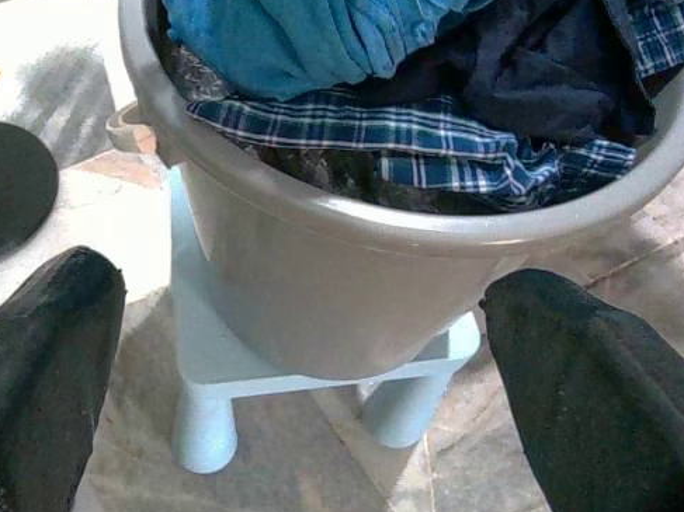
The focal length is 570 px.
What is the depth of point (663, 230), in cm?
100.7
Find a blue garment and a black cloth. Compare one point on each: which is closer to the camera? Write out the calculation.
Blue garment: pixel (291, 23), depth ≈ 23.7 cm
Black cloth: pixel (540, 65), depth ≈ 26.5 cm
Compare the depths: 23.7 < 26.5
Closer: blue garment
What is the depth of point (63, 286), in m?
0.08
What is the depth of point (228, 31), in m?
0.25
